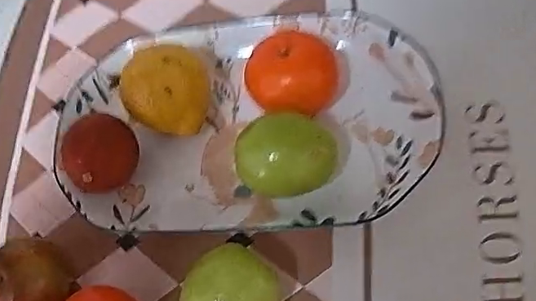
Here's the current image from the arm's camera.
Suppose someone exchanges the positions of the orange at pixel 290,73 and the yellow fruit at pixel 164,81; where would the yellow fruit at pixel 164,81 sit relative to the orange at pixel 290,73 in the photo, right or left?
right
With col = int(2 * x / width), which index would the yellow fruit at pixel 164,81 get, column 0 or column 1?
column 0
